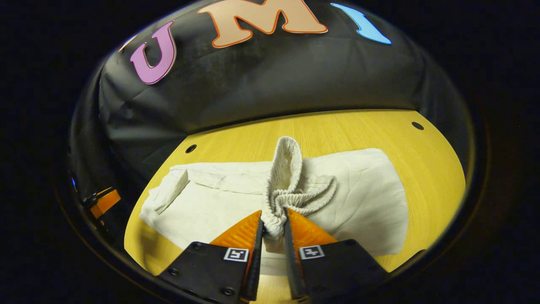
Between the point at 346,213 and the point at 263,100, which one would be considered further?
the point at 263,100

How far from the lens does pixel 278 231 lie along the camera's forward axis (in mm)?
104

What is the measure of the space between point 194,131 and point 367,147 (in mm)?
669

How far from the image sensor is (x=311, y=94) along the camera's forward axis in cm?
41.6

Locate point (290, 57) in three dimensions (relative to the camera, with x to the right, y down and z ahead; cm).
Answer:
(6.3, -35.1, 31.6)

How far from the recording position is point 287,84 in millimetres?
397

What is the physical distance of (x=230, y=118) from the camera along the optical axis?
0.53 metres

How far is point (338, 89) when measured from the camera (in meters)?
0.38

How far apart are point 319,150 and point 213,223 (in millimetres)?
303

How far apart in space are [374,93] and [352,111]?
0.455ft

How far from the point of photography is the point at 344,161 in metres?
0.22

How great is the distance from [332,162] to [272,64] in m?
0.38

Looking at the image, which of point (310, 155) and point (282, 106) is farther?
point (282, 106)

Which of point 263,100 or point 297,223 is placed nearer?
point 297,223

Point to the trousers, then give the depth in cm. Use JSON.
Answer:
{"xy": [363, 194], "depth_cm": 16.3}

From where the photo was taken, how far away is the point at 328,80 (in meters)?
0.36

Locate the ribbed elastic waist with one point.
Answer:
(287,177)

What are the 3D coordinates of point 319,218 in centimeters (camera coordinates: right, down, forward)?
(6.6, 9.6, 15.5)

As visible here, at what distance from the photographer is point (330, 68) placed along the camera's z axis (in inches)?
12.76
